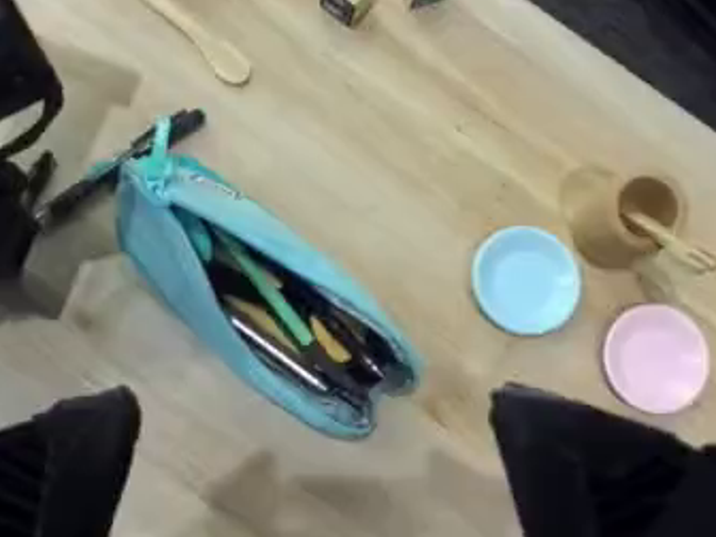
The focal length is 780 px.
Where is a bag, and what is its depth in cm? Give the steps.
Position in the image: (241, 278)
Opposite edges: (120, 179), (376, 395)
Size in pixels = √((376 - 120)² + (395 - 179)²) = 335 px
Physical size ≈ 21.4 cm
Depth = focal length × physical size / size in pixels = 780 × 21.4 / 335 = 49.8 cm
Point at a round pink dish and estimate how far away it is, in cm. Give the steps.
Position in the image: (653, 344)
Opposite edges: (656, 305), (656, 412)
Size in pixels = 412 - 305 = 107 px
Physical size ≈ 7.7 cm
Depth = focal length × physical size / size in pixels = 780 × 7.7 / 107 = 56.1 cm
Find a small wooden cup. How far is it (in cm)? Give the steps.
Position in the image: (601, 192)
Opposite edges: (624, 175), (624, 267)
Size in pixels = 267 - 175 = 92 px
Physical size ≈ 6.5 cm
Depth = focal length × physical size / size in pixels = 780 × 6.5 / 92 = 55.1 cm
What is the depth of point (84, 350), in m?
0.533
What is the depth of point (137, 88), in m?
0.562
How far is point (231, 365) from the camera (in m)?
0.505
